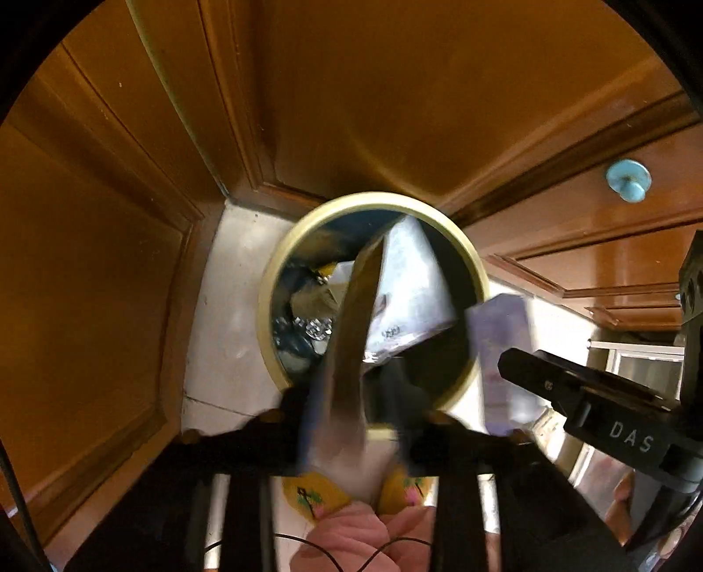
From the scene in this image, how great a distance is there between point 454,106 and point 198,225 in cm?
34.0

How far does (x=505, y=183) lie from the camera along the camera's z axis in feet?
0.596

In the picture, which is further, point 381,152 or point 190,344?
point 190,344

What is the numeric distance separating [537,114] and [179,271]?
1.309 feet

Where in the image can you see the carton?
(501, 339)

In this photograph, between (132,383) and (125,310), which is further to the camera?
(132,383)

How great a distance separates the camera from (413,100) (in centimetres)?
13.5

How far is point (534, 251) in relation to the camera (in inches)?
12.68

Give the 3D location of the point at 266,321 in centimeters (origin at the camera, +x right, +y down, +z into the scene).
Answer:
(-7.2, 2.0, 22.5)

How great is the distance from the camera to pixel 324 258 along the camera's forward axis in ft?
1.273

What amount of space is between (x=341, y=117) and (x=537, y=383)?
213 millimetres

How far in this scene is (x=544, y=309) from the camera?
0.564 meters

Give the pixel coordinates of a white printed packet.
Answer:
(408,281)

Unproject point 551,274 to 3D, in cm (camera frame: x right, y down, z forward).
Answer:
(34.2, -4.0, 36.7)

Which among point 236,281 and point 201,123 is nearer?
point 201,123

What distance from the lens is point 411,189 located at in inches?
9.88

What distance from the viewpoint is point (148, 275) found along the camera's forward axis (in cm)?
23.1

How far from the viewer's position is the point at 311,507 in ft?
1.296

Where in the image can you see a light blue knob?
(628, 178)

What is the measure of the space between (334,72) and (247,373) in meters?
0.455
